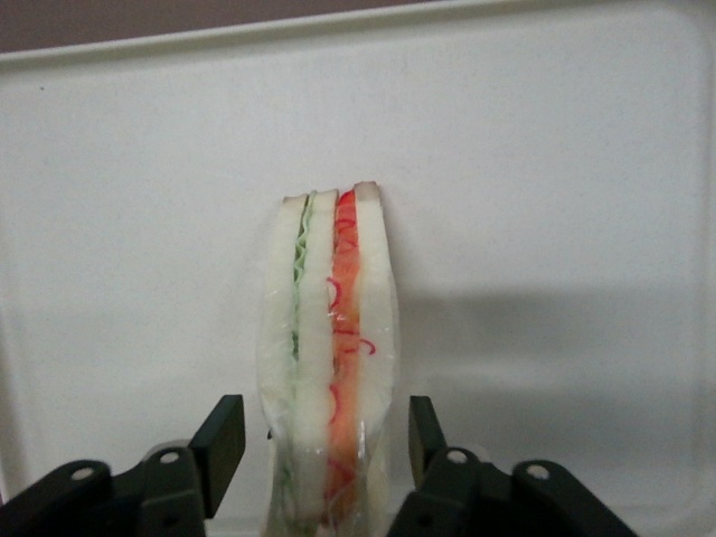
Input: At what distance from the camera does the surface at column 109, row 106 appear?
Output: 212 millimetres or so.
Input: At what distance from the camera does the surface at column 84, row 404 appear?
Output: 234 millimetres or so.
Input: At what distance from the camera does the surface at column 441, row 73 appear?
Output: 199 millimetres or so.
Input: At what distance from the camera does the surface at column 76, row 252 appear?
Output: 223 millimetres or so.
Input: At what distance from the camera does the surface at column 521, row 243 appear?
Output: 206 millimetres or so.
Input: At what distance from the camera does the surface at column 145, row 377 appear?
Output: 230 millimetres or so.
